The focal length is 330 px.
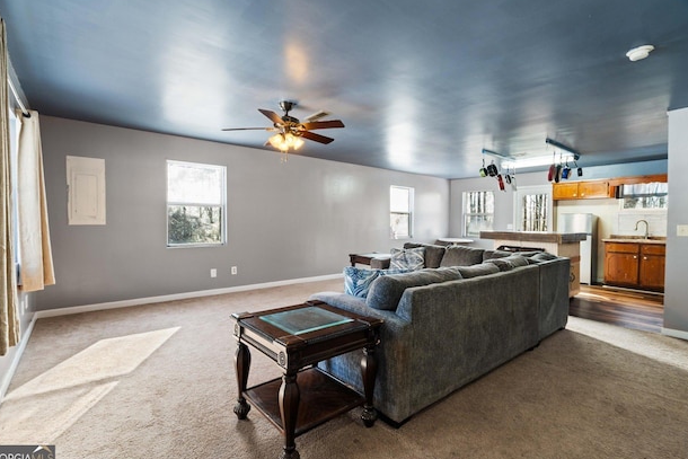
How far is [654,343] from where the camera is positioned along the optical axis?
333cm

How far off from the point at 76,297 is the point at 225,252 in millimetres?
1911

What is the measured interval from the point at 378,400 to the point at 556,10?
2.47m

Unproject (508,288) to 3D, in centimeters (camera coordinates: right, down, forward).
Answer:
(132, 47, 270)

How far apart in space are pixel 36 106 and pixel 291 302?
3665 mm

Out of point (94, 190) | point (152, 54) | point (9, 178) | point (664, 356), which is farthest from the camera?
point (94, 190)

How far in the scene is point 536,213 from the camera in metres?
7.52

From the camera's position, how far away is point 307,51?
2.38 metres

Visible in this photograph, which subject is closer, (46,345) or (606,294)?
(46,345)

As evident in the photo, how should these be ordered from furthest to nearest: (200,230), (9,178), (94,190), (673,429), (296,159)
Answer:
(296,159) → (200,230) → (94,190) → (673,429) → (9,178)

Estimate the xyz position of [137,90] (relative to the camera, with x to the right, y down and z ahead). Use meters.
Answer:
(-1.95, -1.31, 3.14)

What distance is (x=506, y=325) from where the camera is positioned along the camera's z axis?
2.72 metres

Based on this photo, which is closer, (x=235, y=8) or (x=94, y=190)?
(x=235, y=8)

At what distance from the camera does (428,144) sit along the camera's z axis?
5215mm

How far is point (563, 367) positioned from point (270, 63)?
134 inches

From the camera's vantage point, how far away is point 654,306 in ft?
15.5

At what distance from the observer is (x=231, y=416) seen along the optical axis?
2058 millimetres

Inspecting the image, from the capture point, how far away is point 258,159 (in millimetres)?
5656

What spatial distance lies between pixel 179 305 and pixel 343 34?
4.02 meters

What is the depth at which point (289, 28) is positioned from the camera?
6.92 feet

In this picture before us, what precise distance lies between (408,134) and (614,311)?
362 centimetres

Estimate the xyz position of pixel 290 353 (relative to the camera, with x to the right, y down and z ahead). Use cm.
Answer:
(-25, 58, 156)

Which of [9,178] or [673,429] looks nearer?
[9,178]
